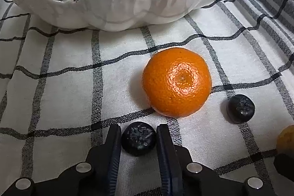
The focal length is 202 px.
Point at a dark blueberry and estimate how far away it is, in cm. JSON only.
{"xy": [139, 139], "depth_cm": 11.7}
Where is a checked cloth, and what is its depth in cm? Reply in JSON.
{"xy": [61, 85], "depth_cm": 15.9}
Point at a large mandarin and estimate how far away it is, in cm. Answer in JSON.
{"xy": [176, 82], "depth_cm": 11.8}
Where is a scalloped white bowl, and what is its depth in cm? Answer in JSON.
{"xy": [107, 10], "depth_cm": 13.8}
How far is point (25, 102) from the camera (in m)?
0.147
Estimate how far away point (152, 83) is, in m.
0.120
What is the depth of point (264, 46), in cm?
17.8
